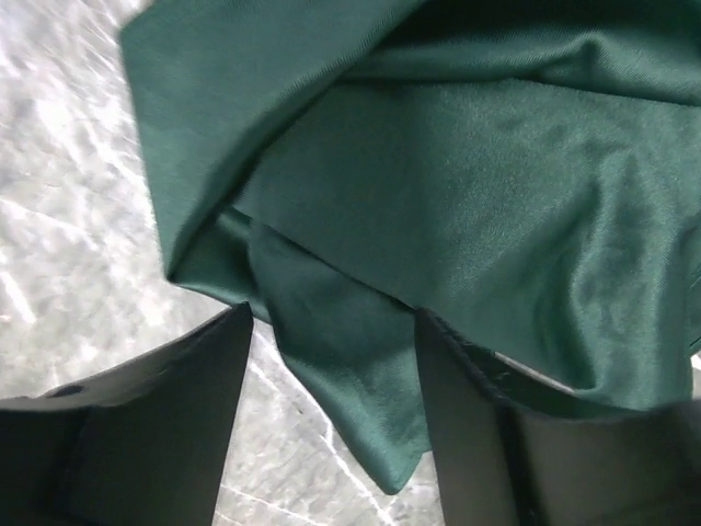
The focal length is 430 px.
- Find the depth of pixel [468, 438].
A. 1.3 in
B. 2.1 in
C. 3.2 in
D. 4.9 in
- C.
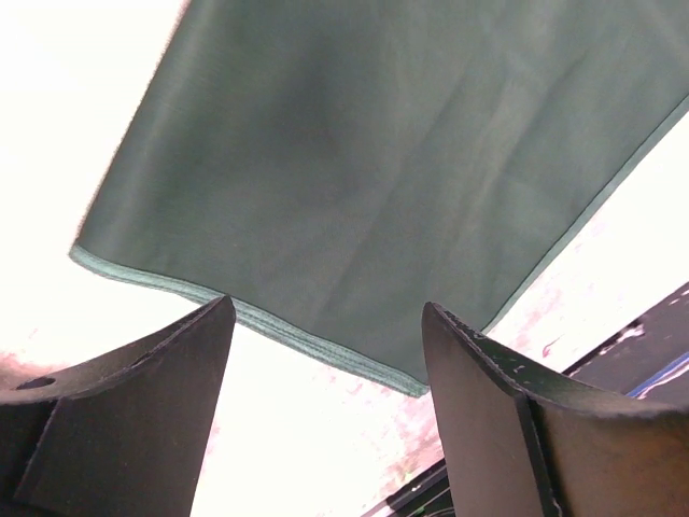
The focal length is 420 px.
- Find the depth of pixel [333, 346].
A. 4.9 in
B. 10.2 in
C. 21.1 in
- B.
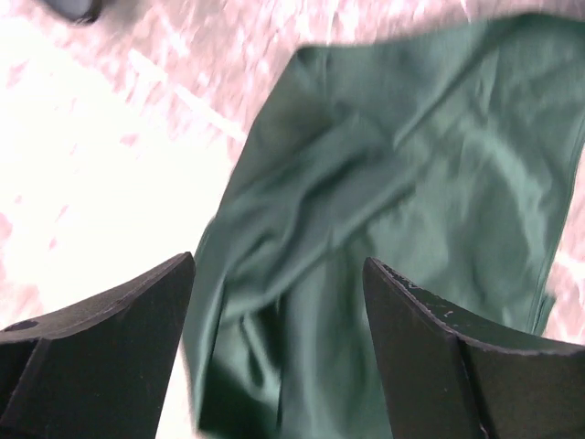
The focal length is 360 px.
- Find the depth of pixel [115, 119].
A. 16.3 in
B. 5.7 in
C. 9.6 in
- C.
